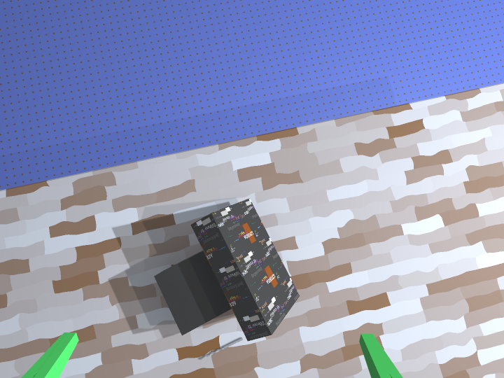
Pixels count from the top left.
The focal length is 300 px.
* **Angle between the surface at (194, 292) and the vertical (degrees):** 90 degrees
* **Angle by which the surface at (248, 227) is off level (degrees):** 55 degrees
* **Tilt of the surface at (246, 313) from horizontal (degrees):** 35 degrees
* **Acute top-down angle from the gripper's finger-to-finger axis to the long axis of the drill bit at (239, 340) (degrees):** 25 degrees
